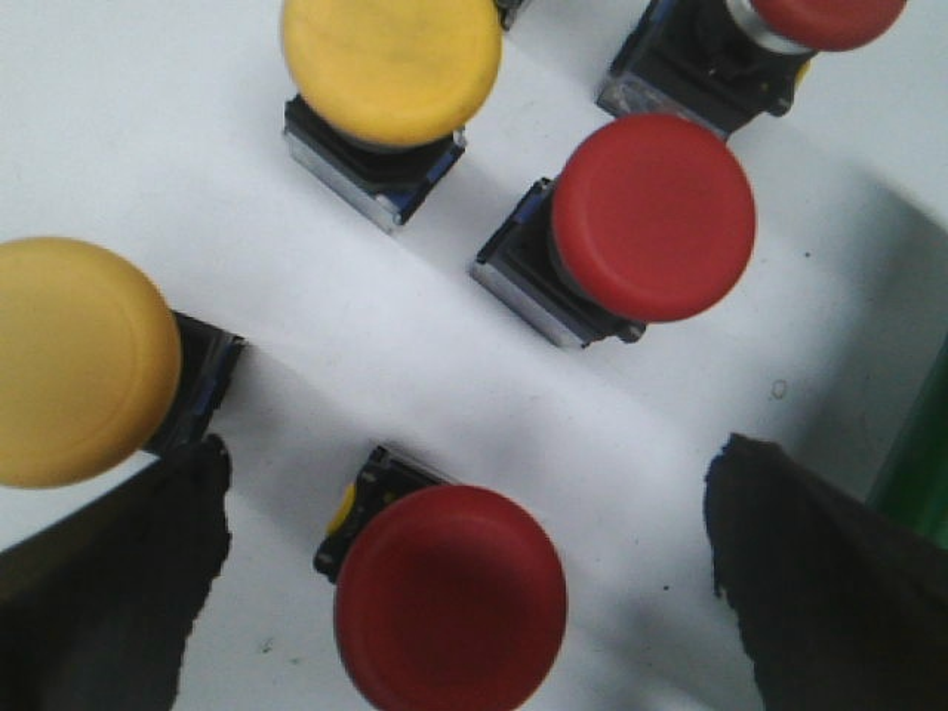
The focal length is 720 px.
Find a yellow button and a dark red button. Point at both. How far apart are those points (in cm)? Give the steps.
Yellow button: pixel (91, 341), depth ≈ 10.9 cm
Dark red button: pixel (837, 25), depth ≈ 14.1 cm
Gap in the image plane ≈ 14.0 cm
Depth gap = 14.1 - 10.9 = 3.2 cm
Distance = sqrt(gap in the image plane^2 + depth gap^2) = sqrt(14.0^2 + 3.2^2) = 14.4 cm
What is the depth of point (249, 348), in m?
0.186
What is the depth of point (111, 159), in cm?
18.3
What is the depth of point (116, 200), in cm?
18.3
